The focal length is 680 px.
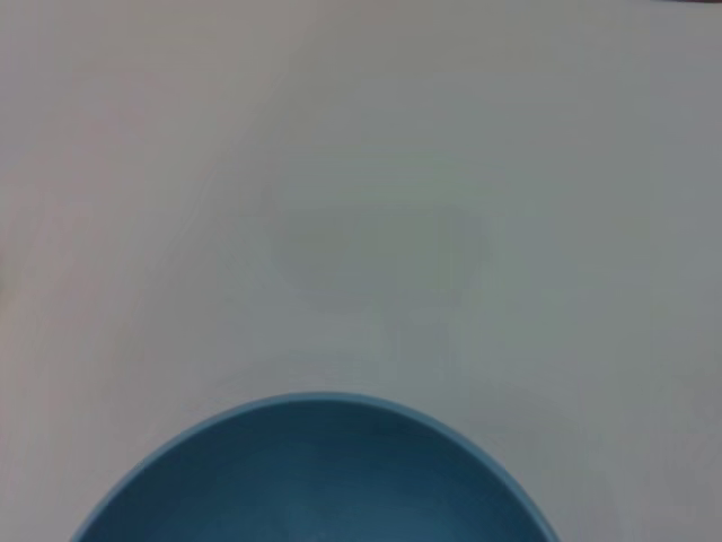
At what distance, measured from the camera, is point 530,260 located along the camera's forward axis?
31.7 centimetres

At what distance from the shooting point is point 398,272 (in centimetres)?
32.0

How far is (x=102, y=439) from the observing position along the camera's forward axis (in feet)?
0.974

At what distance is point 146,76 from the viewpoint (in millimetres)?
429

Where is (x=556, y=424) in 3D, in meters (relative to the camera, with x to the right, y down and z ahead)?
(0.074, 0.060, 0.272)

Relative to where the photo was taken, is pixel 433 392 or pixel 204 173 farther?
pixel 204 173

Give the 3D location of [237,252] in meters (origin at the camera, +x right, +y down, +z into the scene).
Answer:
(-0.065, -0.010, 0.340)

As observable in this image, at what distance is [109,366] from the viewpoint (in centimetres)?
31.4

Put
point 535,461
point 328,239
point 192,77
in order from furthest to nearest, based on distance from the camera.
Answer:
1. point 192,77
2. point 328,239
3. point 535,461

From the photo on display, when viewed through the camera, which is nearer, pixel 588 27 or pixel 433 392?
pixel 433 392

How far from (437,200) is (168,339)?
0.146m

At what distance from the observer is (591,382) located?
0.280 meters

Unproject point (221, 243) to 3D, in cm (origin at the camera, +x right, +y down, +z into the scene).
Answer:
(-7.4, -1.5, 34.5)

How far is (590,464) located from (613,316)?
0.218ft

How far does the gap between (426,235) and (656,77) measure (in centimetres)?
16.0

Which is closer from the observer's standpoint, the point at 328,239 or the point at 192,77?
the point at 328,239

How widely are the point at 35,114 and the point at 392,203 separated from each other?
23.2 cm

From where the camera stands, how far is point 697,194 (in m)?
0.327

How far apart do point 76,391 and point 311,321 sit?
0.110 metres

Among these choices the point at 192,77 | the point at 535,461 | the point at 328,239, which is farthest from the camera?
the point at 192,77

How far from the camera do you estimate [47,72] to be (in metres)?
0.442

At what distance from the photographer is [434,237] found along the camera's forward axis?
330mm

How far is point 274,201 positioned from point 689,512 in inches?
9.16
